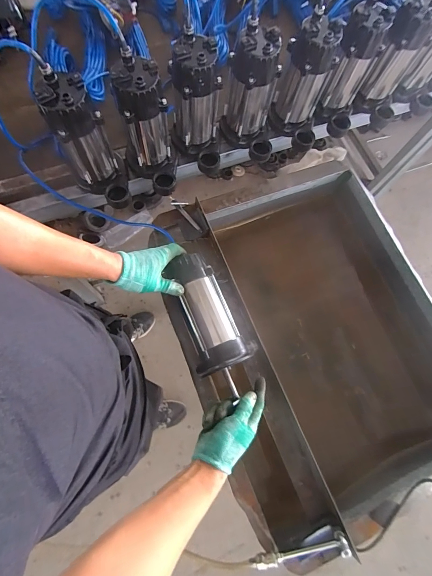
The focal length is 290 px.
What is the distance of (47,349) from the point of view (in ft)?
0.938

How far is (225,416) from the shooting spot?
19.49 inches

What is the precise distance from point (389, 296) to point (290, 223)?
35.3 cm

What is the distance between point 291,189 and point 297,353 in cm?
45.0

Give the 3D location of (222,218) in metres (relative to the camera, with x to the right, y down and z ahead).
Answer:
(0.017, -0.181, 0.760)

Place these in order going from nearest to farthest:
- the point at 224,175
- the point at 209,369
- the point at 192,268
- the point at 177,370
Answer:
the point at 209,369
the point at 192,268
the point at 177,370
the point at 224,175

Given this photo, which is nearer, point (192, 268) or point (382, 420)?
point (192, 268)

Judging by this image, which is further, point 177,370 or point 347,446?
point 177,370

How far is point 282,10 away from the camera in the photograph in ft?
2.899

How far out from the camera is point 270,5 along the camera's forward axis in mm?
867

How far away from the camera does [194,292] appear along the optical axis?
1.848 ft

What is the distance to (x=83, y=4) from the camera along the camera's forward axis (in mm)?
775

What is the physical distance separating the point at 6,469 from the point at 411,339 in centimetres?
84.4

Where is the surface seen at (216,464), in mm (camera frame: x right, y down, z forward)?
(1, 267, 442)

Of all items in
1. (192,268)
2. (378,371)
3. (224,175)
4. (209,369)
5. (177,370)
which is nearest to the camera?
(209,369)

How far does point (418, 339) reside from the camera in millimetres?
736

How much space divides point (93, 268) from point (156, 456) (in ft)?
3.488

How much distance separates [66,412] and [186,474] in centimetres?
24.3

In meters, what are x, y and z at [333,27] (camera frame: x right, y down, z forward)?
(0.239, -0.530, 0.585)

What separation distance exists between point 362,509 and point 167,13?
1.381m

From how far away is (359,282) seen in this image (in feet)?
2.734

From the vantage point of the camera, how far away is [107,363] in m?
0.389

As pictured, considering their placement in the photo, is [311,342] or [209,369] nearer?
[209,369]
